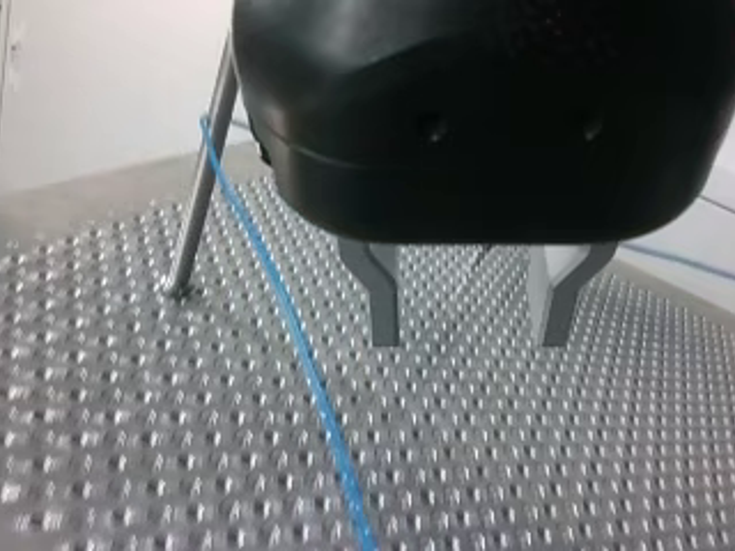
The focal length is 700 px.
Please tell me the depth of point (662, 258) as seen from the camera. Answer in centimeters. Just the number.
114.8
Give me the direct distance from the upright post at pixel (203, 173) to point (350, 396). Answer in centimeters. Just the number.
14.8
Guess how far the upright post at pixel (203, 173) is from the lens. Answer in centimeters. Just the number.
39.6
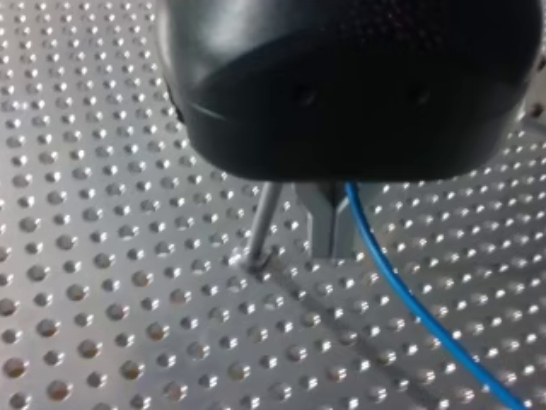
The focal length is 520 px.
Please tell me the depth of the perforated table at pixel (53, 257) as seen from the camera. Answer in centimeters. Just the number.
24.5
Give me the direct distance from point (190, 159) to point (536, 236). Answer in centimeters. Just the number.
22.1
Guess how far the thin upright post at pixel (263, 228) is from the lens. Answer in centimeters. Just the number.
24.6
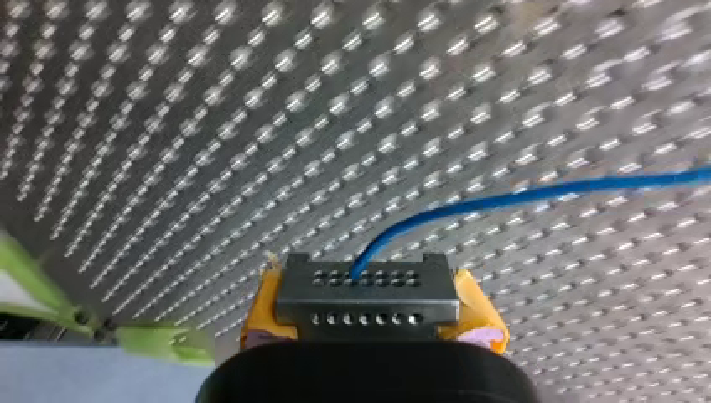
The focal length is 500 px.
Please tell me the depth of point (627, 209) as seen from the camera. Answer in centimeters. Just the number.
22.3
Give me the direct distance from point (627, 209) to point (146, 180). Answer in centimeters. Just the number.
25.0
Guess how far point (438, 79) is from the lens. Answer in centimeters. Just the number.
19.8
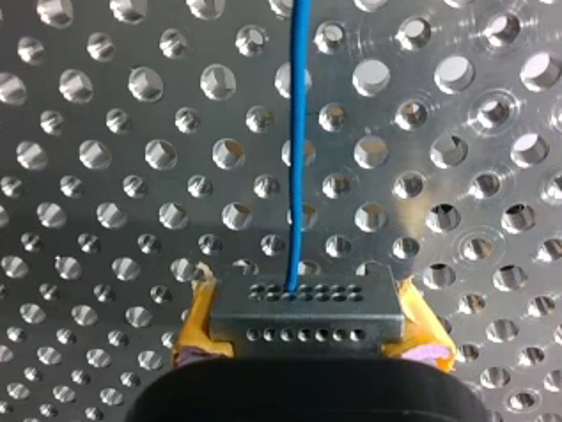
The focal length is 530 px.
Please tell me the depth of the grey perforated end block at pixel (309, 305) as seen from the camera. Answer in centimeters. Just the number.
11.1
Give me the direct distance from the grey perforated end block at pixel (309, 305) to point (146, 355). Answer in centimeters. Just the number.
10.7
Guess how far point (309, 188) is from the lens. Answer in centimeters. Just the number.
15.2
